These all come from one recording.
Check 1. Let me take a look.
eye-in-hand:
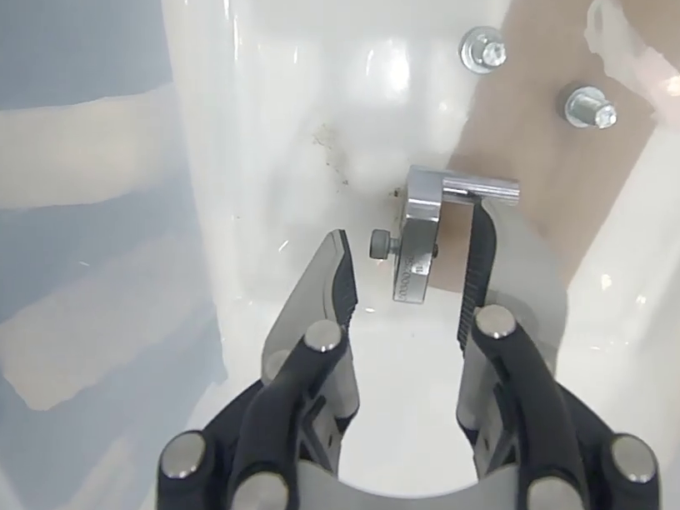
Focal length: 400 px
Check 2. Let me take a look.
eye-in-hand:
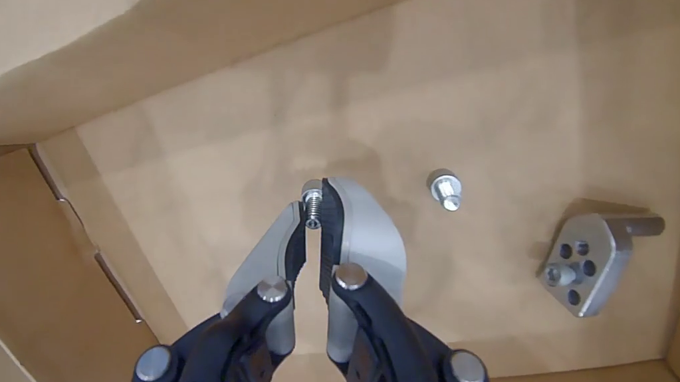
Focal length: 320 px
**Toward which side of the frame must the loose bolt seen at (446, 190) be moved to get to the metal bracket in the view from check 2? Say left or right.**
right

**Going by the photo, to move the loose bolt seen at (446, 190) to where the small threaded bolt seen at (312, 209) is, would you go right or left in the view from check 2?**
left

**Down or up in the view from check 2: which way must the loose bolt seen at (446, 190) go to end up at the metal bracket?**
down

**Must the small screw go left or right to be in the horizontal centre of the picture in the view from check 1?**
left

